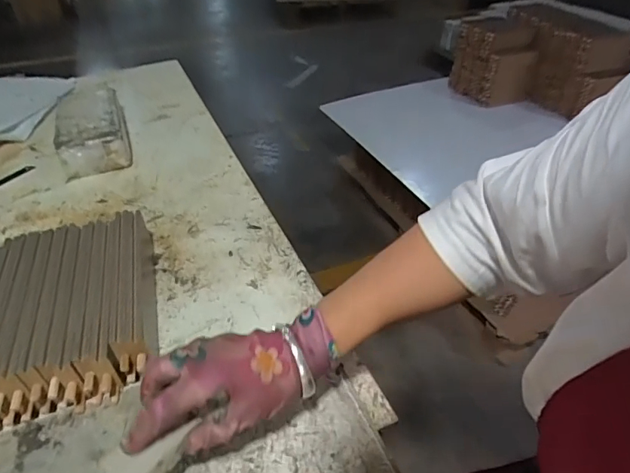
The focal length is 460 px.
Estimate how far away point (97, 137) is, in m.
0.773
